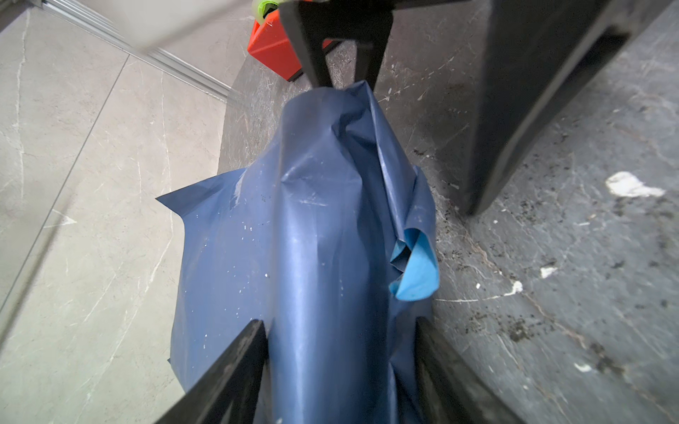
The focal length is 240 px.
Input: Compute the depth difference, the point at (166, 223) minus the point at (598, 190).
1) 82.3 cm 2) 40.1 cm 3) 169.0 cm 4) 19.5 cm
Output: 2
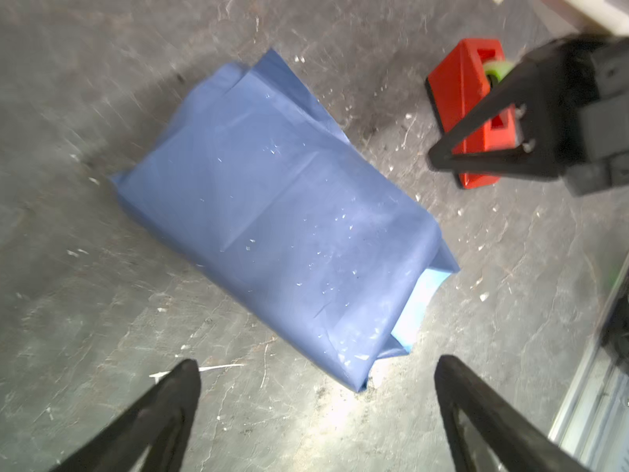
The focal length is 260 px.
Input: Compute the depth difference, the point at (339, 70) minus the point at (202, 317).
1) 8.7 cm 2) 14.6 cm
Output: 1
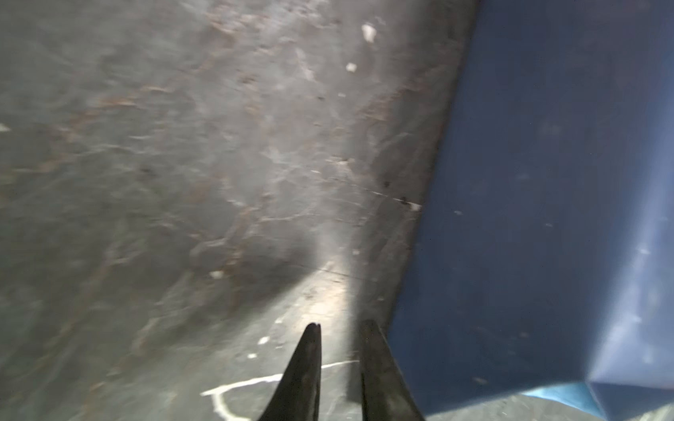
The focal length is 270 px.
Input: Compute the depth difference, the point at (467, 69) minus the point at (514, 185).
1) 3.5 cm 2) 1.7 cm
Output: 1
